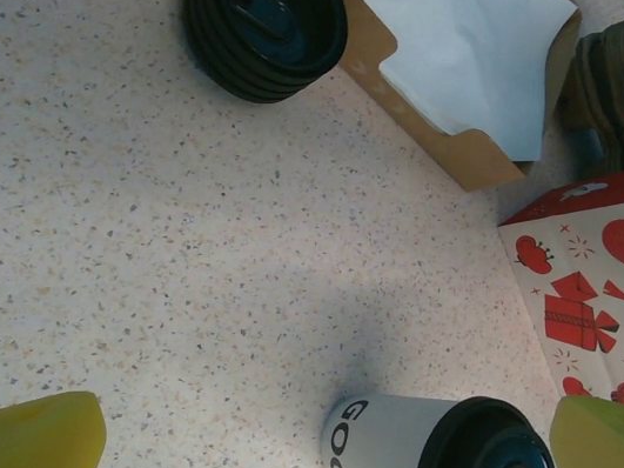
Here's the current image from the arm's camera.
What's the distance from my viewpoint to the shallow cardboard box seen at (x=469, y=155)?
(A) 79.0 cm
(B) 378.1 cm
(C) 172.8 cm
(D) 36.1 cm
(D) 36.1 cm
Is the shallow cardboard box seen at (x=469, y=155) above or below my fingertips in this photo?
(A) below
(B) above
(B) above
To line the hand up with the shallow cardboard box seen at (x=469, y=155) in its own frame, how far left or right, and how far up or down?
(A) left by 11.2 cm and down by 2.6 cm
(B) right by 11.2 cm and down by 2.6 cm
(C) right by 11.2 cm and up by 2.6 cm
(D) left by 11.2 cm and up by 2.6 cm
(B) right by 11.2 cm and down by 2.6 cm
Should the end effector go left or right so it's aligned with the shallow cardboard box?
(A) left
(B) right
(B) right
